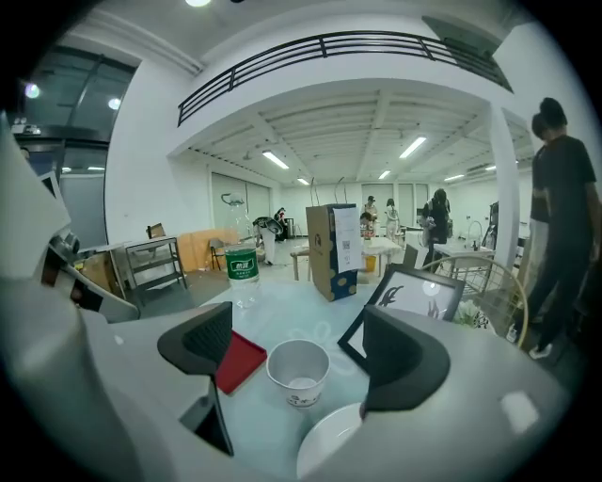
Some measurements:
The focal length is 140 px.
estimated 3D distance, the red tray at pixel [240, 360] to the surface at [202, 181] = 3.90 m.
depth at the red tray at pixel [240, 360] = 0.20 m.
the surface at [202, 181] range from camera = 2.94 m.
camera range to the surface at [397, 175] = 4.32 m.
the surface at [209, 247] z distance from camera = 3.05 m.
